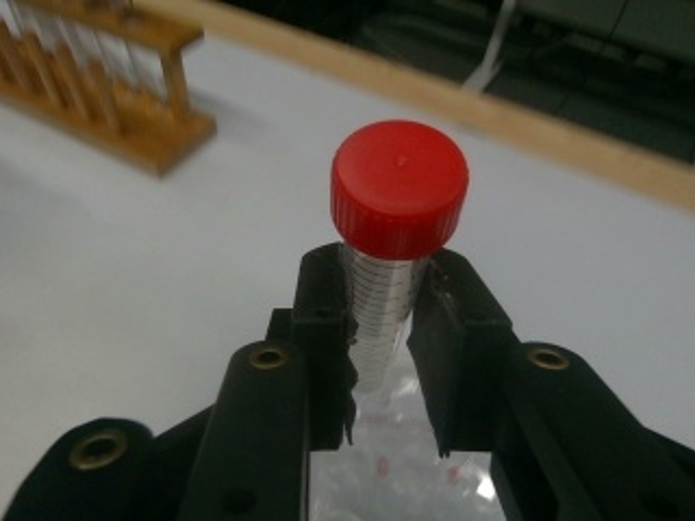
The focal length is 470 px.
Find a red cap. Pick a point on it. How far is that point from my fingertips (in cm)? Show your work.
Where the fingertips would meet: pixel (371, 287), depth ≈ 11.2 cm
Red cap: pixel (400, 170), depth ≈ 5.8 cm
Forward = object depth - fingertip depth = 5.8 - 11.2 = -5.4 cm
Right of the fingertips ≈ -0.1 cm
Down from the fingertips ≈ -1.8 cm
Total distance = √(forward² + right² + down²) = √((-5.4)² + (-0.1)² + (-1.8)²) = 5.7 cm
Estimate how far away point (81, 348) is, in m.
0.252
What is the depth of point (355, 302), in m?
0.082
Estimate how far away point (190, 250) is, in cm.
30.0
